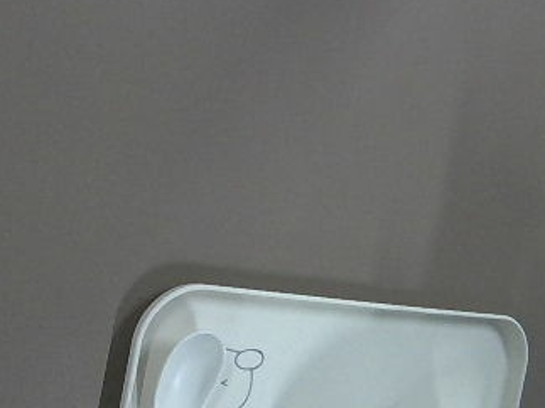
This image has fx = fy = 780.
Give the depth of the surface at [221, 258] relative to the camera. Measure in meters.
Approximately 0.428 meters.
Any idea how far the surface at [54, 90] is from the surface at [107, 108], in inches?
My estimate is 1.1 inches.
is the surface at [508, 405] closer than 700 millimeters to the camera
yes
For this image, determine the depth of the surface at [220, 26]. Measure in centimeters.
Maybe 41.1 centimeters.
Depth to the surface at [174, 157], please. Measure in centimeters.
Somewhere near 40.4 centimeters.
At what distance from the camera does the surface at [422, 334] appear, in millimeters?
It's 523 millimeters away.
